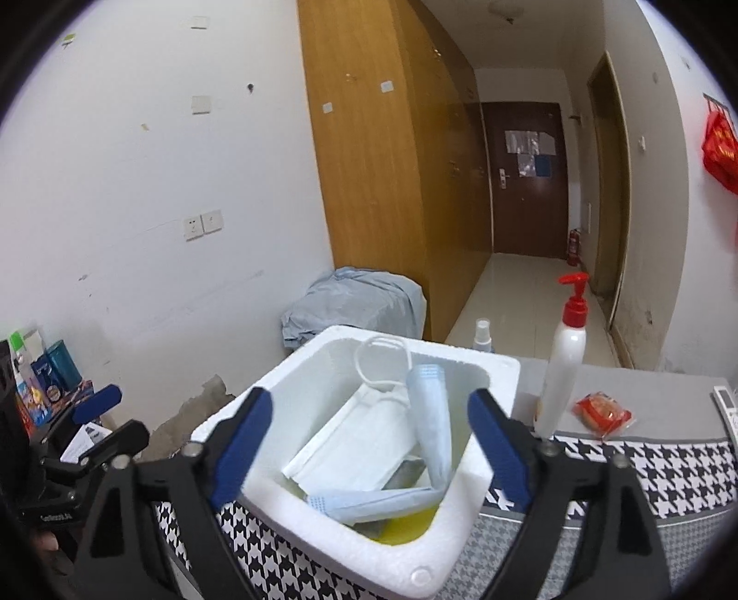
Prompt: What is the distance between the camera and the surface at (181,329), in centimetres? Digits only.
Response: 92.0

Prompt: What distance is the foam box near (285,507) from the camera at, in centimetres? Digits only.
Response: 11.0

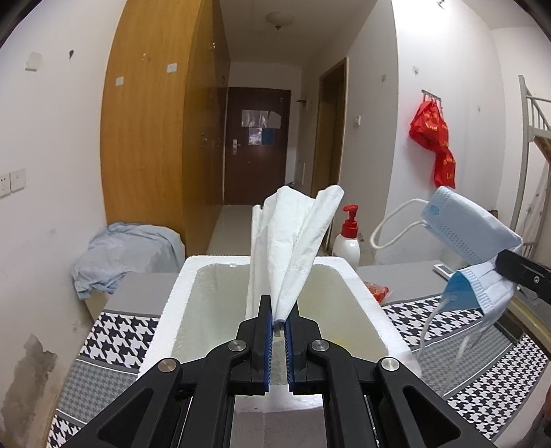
Prompt: What is the distance between the camera and the surface at (207,412), in centimetres? Digits only.
Response: 4.1

Prompt: What distance is the surface at (141,78) from the camera at, in centimetres? Digits only.
Response: 97.5

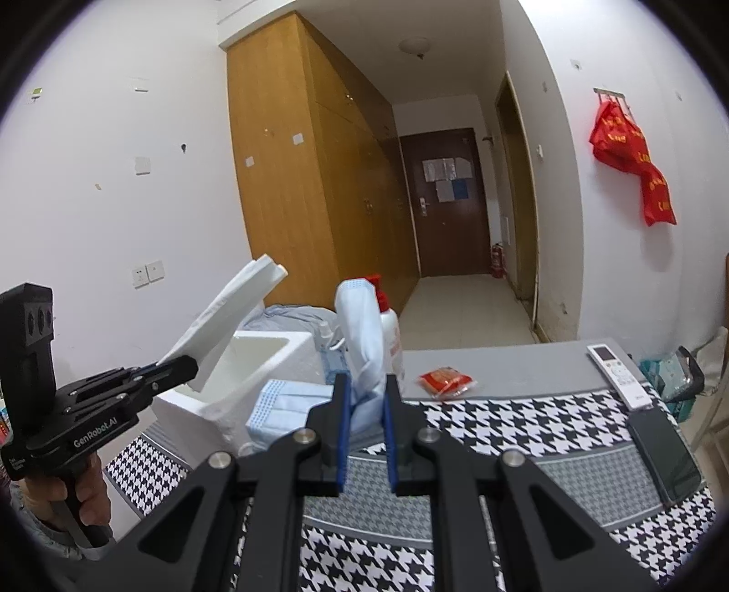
Prompt: What is the distance between the camera and the red packet near (447,381), in centimetres? Digits only.
Response: 41.7

Prompt: What distance is the surface at (266,365) from the camera at, in centimetres? Digits only.
Response: 27.4

